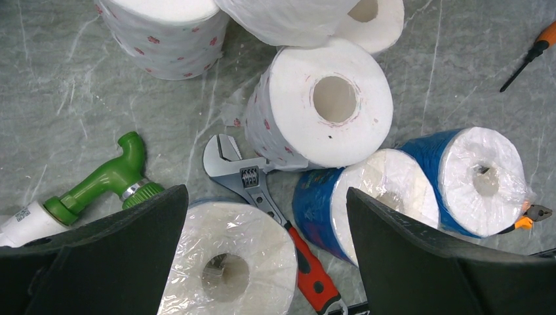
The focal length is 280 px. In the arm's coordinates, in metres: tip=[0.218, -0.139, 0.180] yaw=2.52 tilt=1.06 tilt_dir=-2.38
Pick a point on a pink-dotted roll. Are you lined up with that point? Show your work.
Pink-dotted roll: pixel (168, 32)
Going straight down, the gripper lands at: (224, 196)
Gap right in the picture ≈ -0.059 m
Gap up in the picture ≈ 0.122 m
Picture right, in the arm's axes = (cos(yaw), sin(yaw)) = (cos(2.52), sin(2.52)) = (-0.813, 0.582)
Picture up, in the arm's axes = (-sin(yaw), cos(yaw)) = (-0.582, -0.813)
Move = gap right * picture right + gap up * picture up = -0.059 * (-0.813, 0.582) + 0.122 * (-0.582, -0.813) = (-0.023, -0.134) m
Target = tip + move = (0.218, -0.139) + (-0.023, -0.134) = (0.195, -0.273) m
Distance to move = sqrt((-0.023)^2 + (-0.134)^2) = 0.136 m
Lined up (within 0.02 m)? 0.136 >= 0.02, so no
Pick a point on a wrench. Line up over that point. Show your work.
Wrench: pixel (236, 173)
Going straight down, the gripper lands at: (224, 196)
Gap right in the picture ≈ 0.011 m
Gap up in the picture ≈ 0.025 m
Picture right, in the arm's axes = (cos(yaw), sin(yaw)) = (cos(2.52), sin(2.52)) = (-0.813, 0.582)
Picture up, in the arm's axes = (-sin(yaw), cos(yaw)) = (-0.582, -0.813)
Move = gap right * picture right + gap up * picture up = 0.011 * (-0.813, 0.582) + 0.025 * (-0.582, -0.813) = (-0.023, -0.014) m
Target = tip + move = (0.218, -0.139) + (-0.023, -0.014) = (0.195, -0.153) m
Distance to move = sqrt((-0.023)^2 + (-0.014)^2) = 0.027 m
Lined up already (within 0.02 m)? 0.027 >= 0.02, so no
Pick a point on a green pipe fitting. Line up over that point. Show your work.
Green pipe fitting: pixel (117, 177)
Going straight down, the gripper lands at: (224, 196)
Gap right in the picture ≈ -0.101 m
Gap up in the picture ≈ 0.016 m
Picture right, in the arm's axes = (cos(yaw), sin(yaw)) = (cos(2.52), sin(2.52)) = (-0.813, 0.582)
Picture up, in the arm's axes = (-sin(yaw), cos(yaw)) = (-0.582, -0.813)
Move = gap right * picture right + gap up * picture up = -0.101 * (-0.813, 0.582) + 0.016 * (-0.582, -0.813) = (0.073, -0.072) m
Target = tip + move = (0.218, -0.139) + (0.073, -0.072) = (0.291, -0.211) m
Distance to move = sqrt(0.073^2 + (-0.072)^2) = 0.103 m
Lined up already (within 0.02 m)? 0.103 >= 0.02, so no
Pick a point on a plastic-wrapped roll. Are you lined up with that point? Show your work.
Plastic-wrapped roll: pixel (468, 159)
Going straight down, the gripper lands at: (224, 196)
Gap right in the picture ≈ 0.220 m
Gap up in the picture ≈ 0.037 m
Picture right, in the arm's axes = (cos(yaw), sin(yaw)) = (cos(2.52), sin(2.52)) = (-0.813, 0.582)
Picture up, in the arm's axes = (-sin(yaw), cos(yaw)) = (-0.582, -0.813)
Move = gap right * picture right + gap up * picture up = 0.220 * (-0.813, 0.582) + 0.037 * (-0.582, -0.813) = (-0.200, 0.098) m
Target = tip + move = (0.218, -0.139) + (-0.200, 0.098) = (0.018, -0.041) m
Distance to move = sqrt((-0.200)^2 + 0.098^2) = 0.223 m
Lined up (within 0.02 m)? 0.223 >= 0.02, so no
